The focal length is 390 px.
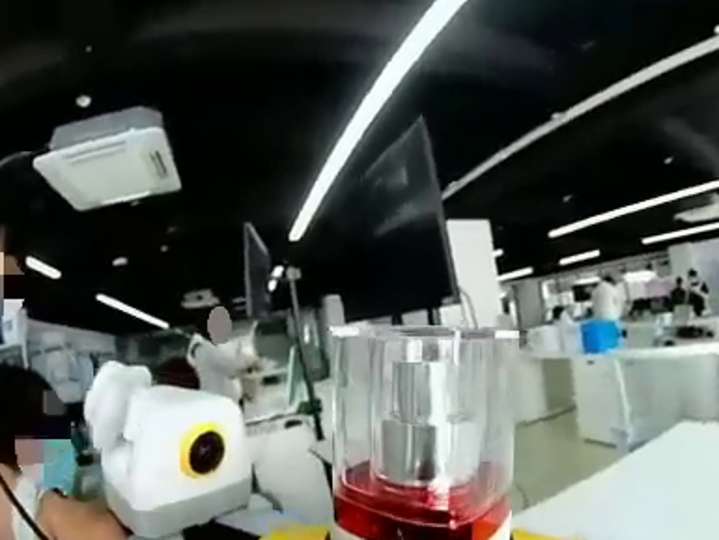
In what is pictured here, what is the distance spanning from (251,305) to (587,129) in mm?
3178

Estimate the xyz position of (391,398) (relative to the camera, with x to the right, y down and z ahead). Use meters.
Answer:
(0.007, 0.027, 0.080)

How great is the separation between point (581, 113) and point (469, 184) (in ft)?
5.744

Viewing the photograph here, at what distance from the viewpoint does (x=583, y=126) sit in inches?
114.67

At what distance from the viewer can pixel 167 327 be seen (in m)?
5.030

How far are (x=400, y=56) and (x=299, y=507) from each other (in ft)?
7.707

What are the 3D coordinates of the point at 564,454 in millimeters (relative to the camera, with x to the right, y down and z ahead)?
(1553, 1367, 2463)

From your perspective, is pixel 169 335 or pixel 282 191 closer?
pixel 282 191

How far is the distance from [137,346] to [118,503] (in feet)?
18.584

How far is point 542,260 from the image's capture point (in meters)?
5.644

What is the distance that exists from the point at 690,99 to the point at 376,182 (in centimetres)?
309.9

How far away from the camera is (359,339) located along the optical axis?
87 millimetres

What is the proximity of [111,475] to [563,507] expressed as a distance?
0.747 meters

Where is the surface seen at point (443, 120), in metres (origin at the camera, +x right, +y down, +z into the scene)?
(0.643, -1.260, 3.065)

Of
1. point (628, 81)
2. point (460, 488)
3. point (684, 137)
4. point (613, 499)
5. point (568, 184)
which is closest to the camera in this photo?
point (460, 488)

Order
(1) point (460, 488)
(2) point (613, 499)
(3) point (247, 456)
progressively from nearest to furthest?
(1) point (460, 488), (3) point (247, 456), (2) point (613, 499)

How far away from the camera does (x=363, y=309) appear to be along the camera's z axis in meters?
1.065

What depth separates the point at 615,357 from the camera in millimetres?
1057

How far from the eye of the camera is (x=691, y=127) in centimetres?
253.4

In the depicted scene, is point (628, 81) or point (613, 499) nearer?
point (613, 499)

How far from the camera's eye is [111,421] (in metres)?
0.145

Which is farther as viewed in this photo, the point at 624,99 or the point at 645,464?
the point at 624,99

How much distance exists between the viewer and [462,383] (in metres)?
0.080
